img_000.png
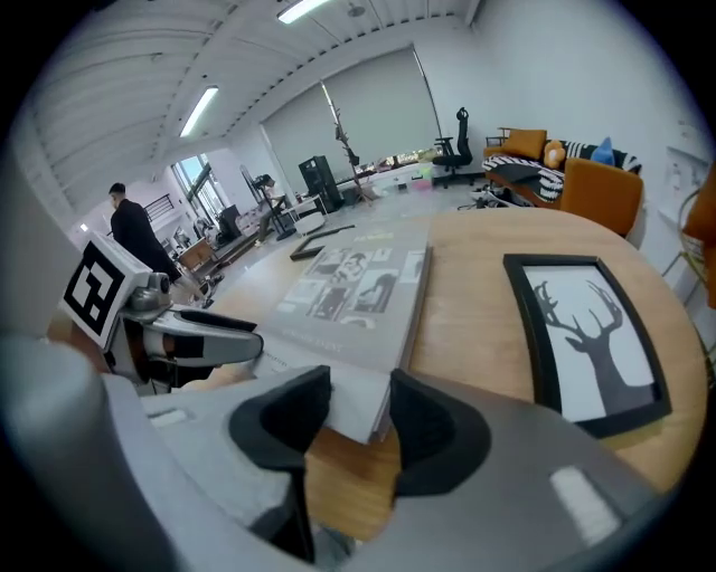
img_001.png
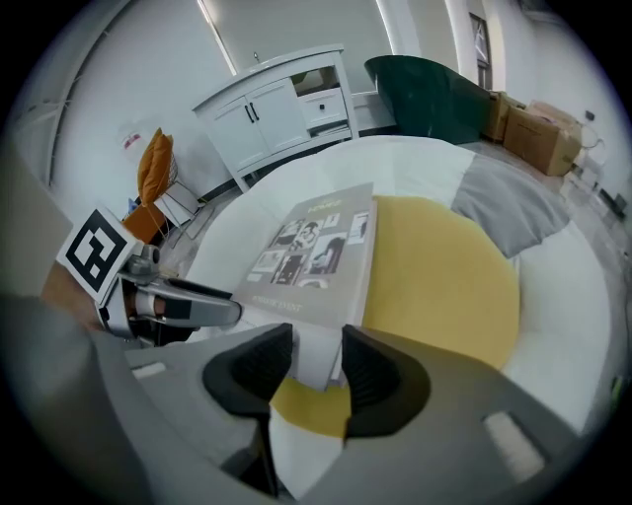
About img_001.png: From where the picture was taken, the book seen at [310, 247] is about 0.5 ft away.
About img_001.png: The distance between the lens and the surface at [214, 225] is 1.2 ft.
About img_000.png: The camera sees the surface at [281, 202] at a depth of 9.8 ft.
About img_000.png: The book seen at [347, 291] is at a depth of 0.5 ft.
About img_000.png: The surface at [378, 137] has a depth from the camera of 8.4 ft.
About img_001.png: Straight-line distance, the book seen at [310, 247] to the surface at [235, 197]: 4.5 ft.
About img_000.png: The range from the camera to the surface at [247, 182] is 7.2 ft.
